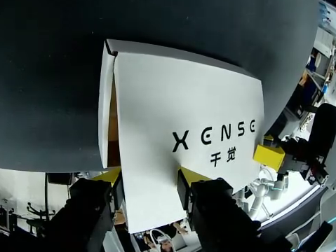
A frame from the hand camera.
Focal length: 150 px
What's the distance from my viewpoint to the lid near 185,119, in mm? 119 millimeters
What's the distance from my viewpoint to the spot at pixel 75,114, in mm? 141 millimeters
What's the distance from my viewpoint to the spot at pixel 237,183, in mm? 189 millimeters
